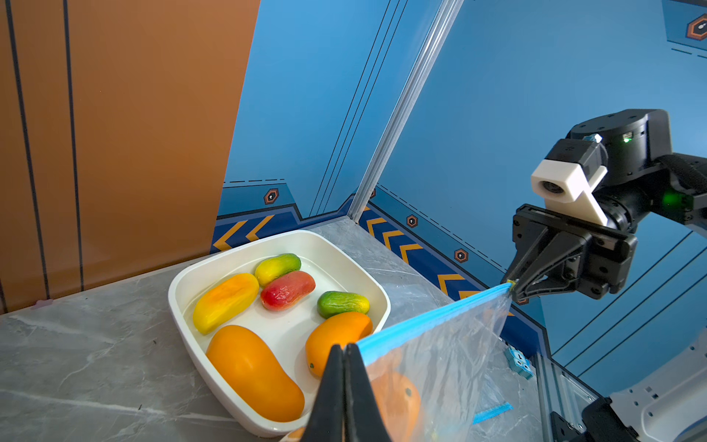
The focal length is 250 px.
measured depth of the surface at (454,246) ... 85.1 cm.
measured depth of the surface at (71,168) ... 30.9 cm.
measured depth of the surface at (469,54) ... 74.4 cm.
